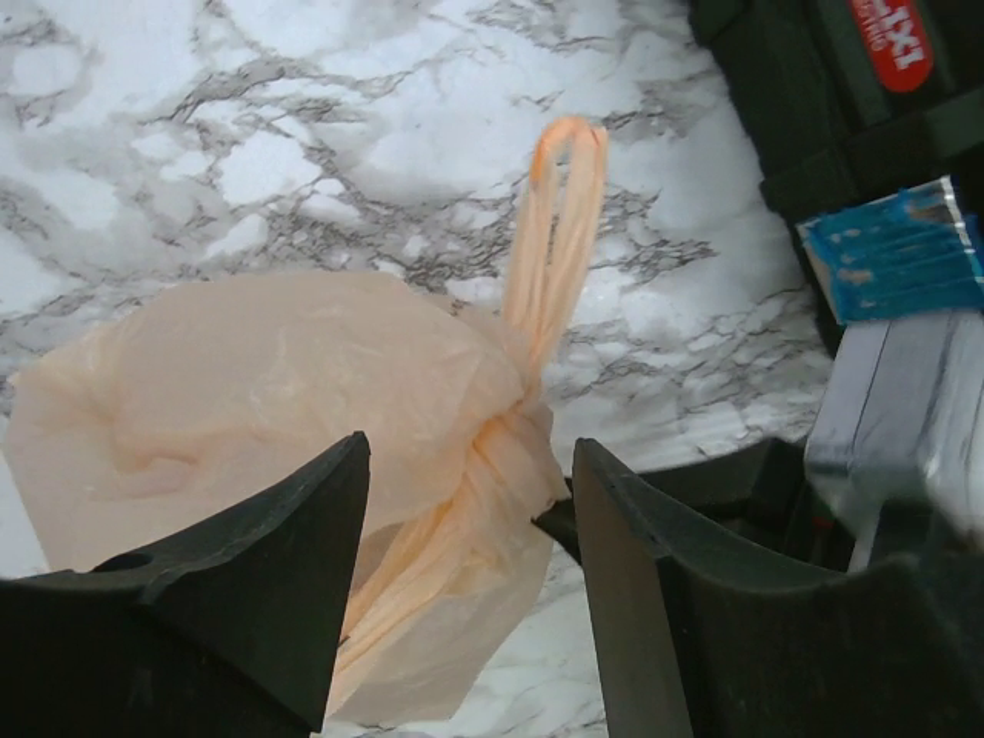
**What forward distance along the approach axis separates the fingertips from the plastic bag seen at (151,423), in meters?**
0.056 meters

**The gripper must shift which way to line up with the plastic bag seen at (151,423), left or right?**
Left

